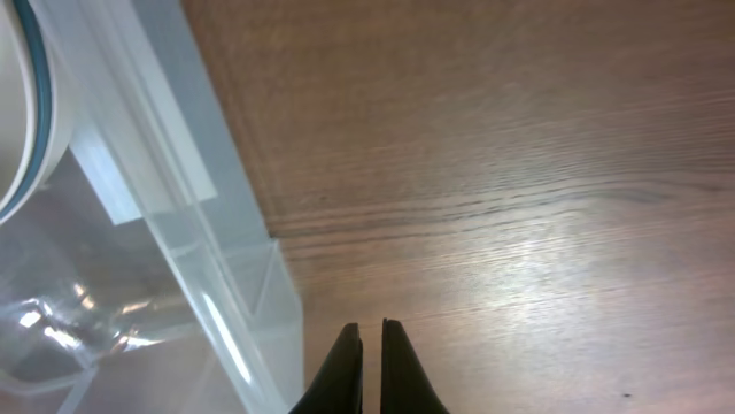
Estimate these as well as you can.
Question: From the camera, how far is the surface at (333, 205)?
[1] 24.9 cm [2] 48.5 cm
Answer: [1] 24.9 cm

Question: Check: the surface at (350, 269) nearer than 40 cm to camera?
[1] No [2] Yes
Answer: [2] Yes

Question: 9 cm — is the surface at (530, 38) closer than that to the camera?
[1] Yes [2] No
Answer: [2] No

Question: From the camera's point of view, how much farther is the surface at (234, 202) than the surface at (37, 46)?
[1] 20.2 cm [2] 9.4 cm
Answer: [2] 9.4 cm

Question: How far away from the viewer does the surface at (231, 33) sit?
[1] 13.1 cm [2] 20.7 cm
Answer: [2] 20.7 cm

